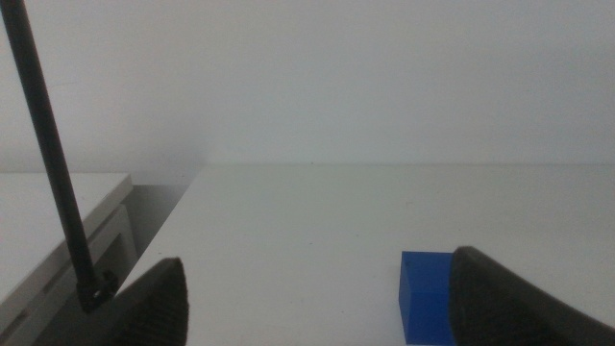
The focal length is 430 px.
Fingertips to the blue cube: how far? In cm, please. Digits only.

23.4

